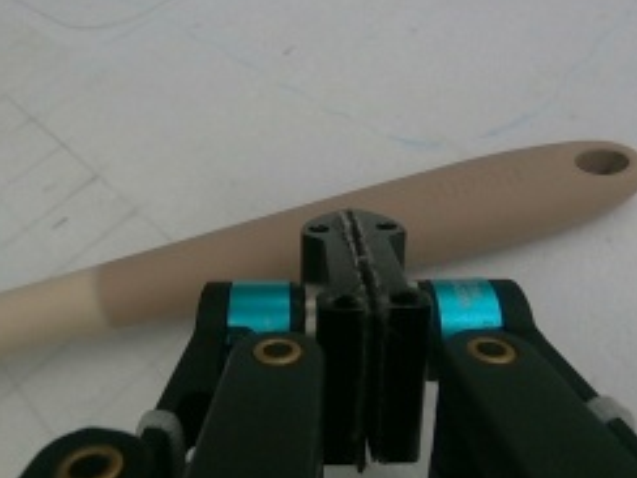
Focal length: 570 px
(1) distance from camera to the spot at (345,142)? Write numbers in words.
Solution: Six inches
(2) Tell me the distance from the viewpoint to the spot at (492,283). Write numbers in words.
Solution: Three inches
(3) Tell which is farther away: the spot at (50,406) or the spot at (298,380).
Solution: The spot at (50,406)
(4) For this image, determine the depth of the spot at (622,168). Write numbers in words.
Solution: Five inches
(5) Depth reading at the spot at (387,189)? Write numbers in words.
Solution: Four inches
(6) Range to the spot at (635,301)? Write numbers in words.
Solution: Five inches
